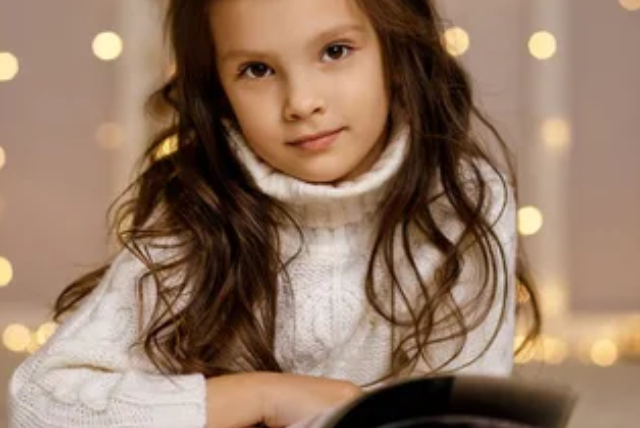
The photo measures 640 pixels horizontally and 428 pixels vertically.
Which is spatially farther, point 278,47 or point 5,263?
point 5,263

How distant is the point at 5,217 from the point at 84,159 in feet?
0.68

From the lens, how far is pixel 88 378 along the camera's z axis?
4.91 ft

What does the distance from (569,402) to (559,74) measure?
7.51ft

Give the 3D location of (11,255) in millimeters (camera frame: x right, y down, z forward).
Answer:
(-649, 88, 3643)

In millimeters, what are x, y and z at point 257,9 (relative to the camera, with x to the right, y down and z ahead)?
(-55, -180, 1515)

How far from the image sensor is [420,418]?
1.19m

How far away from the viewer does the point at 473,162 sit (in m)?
1.68

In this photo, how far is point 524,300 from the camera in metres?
1.82

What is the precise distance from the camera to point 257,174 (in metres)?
1.60

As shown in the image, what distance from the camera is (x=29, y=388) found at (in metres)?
1.49

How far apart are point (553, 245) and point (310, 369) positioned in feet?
6.24

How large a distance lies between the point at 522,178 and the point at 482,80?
22 centimetres

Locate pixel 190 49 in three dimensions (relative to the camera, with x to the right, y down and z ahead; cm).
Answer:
(-12, -16, 165)

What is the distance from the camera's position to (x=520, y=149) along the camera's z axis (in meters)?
3.54

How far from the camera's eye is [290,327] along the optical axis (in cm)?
163

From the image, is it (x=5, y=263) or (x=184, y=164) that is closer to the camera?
(x=184, y=164)

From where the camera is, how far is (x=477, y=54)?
354 centimetres

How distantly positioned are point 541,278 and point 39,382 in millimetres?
2110

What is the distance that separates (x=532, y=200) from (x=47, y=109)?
3.37ft

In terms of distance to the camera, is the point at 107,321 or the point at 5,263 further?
the point at 5,263
